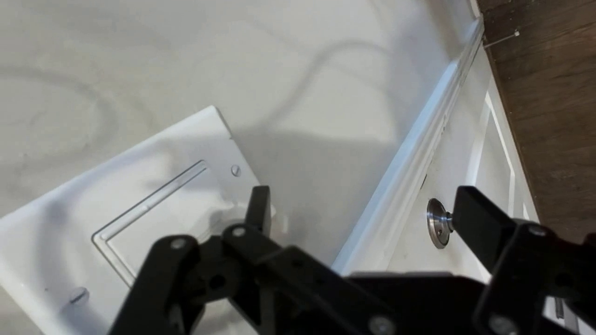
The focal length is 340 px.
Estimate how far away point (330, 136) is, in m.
0.301
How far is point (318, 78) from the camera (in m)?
0.306
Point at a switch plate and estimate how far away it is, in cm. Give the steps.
Position in the image: (139, 195)
Endpoints: (13, 298), (250, 168)
Apparent size = √((250 − 13)² + (298 − 168)²) = 270 px
Real size ≈ 12.3 cm
Depth = focal length × real size / apparent size = 340 × 12.3 / 270 = 15.5 cm
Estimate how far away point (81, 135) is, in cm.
14.8
